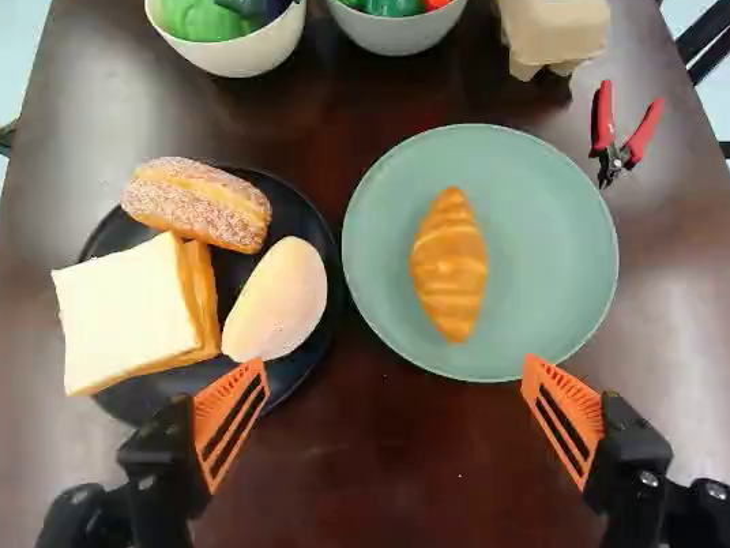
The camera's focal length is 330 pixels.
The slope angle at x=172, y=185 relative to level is 9 deg.
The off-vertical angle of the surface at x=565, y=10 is 82 deg.
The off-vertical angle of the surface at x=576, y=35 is 20 deg.
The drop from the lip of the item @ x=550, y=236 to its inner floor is 0.012m.
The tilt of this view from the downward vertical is 19 deg.
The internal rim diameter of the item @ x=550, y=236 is 0.243m.
